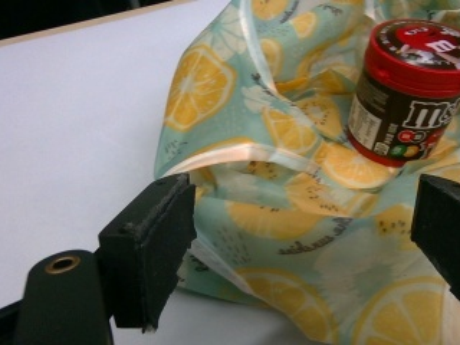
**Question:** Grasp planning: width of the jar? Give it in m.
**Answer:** 0.059 meters.

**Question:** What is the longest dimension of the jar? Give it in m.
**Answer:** 0.090 meters.

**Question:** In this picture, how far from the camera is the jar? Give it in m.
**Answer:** 0.170 meters.

